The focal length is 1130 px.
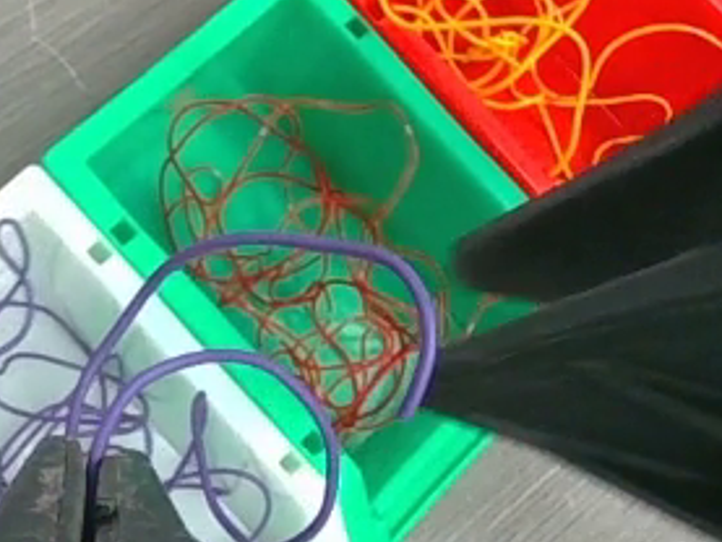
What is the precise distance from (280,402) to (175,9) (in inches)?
7.37

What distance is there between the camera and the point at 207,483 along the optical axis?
37.5cm

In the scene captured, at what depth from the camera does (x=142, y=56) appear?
1.469ft

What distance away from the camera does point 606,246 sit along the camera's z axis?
0.291 meters

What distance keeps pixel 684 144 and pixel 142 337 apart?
0.164 metres

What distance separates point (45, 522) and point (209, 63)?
0.292 metres

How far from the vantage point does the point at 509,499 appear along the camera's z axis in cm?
46.6

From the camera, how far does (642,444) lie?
0.247m

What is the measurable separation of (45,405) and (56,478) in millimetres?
291

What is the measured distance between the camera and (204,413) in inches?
14.04

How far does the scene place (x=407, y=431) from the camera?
16.65 inches

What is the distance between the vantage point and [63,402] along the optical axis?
40.0cm

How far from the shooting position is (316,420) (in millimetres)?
353

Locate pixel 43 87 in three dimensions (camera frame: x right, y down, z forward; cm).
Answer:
(-12.4, -7.2, 42.9)

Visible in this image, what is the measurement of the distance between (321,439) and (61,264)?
0.100m

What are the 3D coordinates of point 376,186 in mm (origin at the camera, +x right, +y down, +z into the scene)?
(4, -32, 440)

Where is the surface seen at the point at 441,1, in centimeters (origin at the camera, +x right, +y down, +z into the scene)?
(2.9, -10.8, 47.8)

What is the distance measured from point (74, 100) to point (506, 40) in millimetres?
172
